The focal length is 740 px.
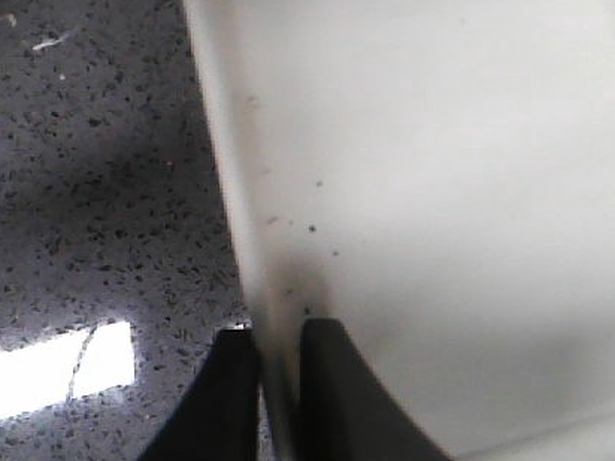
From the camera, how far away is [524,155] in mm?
133

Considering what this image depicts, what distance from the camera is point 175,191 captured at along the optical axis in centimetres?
21.3

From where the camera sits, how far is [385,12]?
127 millimetres

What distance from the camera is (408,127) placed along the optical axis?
0.128 metres

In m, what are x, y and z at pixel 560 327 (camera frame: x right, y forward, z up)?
(0.046, 0.137, -0.017)

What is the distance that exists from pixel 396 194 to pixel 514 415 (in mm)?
46

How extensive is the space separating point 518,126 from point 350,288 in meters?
0.042

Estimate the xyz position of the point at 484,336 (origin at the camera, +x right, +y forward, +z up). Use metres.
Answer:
(0.031, 0.134, -0.019)

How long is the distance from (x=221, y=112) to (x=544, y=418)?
0.263 ft

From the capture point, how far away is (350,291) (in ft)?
0.422

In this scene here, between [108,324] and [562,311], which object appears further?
[108,324]

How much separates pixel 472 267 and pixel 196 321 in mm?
106

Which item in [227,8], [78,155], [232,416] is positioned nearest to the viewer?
[232,416]

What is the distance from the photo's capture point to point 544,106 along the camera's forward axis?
0.438ft

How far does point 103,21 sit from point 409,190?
0.121 m

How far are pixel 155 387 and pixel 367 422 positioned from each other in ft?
0.461

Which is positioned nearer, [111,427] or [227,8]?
[227,8]

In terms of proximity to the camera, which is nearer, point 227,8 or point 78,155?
point 227,8

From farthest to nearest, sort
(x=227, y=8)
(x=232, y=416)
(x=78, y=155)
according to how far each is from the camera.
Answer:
(x=78, y=155) > (x=227, y=8) > (x=232, y=416)

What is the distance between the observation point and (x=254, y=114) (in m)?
0.123

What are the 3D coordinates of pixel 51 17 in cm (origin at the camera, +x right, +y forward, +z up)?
(-7.3, 20.5, 6.1)

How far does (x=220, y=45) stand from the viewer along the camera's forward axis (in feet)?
0.405

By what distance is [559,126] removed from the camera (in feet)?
0.441
